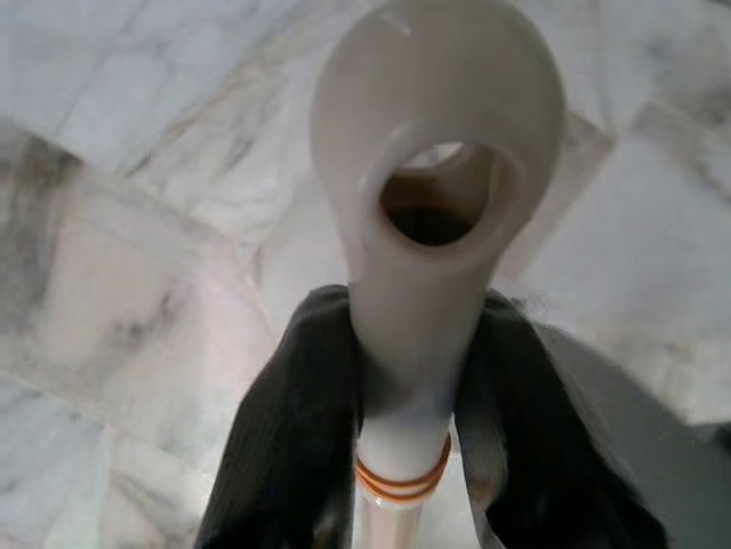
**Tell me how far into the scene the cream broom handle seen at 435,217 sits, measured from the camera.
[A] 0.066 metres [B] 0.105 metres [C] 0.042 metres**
A

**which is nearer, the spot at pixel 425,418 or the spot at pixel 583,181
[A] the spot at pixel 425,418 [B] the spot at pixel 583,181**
A

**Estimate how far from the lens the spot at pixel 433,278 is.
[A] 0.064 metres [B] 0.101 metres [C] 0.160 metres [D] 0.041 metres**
A

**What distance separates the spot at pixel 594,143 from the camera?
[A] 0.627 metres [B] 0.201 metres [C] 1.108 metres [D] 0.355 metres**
A

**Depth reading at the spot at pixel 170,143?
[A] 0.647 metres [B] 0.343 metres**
A

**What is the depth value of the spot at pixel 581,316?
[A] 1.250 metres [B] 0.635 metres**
B

